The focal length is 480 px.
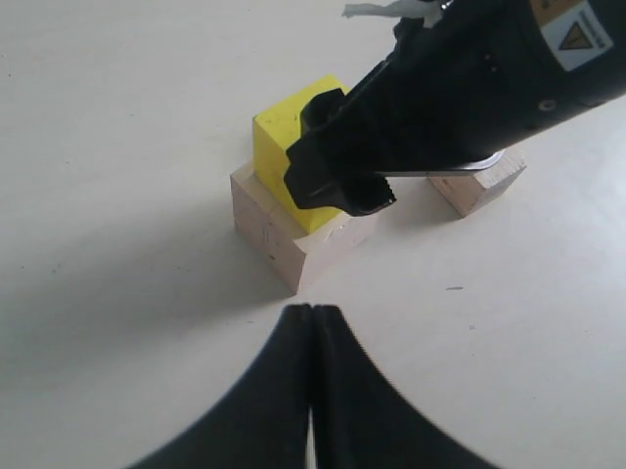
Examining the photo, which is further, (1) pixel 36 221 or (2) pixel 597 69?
(1) pixel 36 221

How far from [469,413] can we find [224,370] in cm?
17.3

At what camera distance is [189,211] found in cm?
39.5

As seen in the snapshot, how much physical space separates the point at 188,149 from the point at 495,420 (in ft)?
1.05

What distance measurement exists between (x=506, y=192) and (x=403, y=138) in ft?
0.94

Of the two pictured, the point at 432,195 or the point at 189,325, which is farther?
the point at 432,195

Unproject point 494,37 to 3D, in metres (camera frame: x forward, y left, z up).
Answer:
(0.153, -0.058, 0.055)

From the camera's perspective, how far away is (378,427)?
68 mm

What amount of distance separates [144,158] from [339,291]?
20.2cm

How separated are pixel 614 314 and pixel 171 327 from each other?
0.34m

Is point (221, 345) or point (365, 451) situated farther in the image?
point (221, 345)

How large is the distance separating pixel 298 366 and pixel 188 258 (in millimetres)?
302

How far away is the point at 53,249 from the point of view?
36.7 cm

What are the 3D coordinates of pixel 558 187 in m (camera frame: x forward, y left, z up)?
(0.444, -0.226, 0.023)

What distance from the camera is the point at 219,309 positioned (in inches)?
14.08

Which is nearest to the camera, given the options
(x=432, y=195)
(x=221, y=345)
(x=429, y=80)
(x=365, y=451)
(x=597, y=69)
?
(x=365, y=451)

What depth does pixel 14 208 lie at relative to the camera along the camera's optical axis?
1.247 ft

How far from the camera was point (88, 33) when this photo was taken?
18.80 inches

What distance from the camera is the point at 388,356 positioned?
35.3 centimetres

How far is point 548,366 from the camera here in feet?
1.19

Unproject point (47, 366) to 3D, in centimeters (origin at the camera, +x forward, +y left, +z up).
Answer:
(32.7, 17.7, -10.4)

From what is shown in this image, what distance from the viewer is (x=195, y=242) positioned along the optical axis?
1.251ft

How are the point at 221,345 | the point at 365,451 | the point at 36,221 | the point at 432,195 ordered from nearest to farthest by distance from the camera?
the point at 365,451, the point at 221,345, the point at 36,221, the point at 432,195
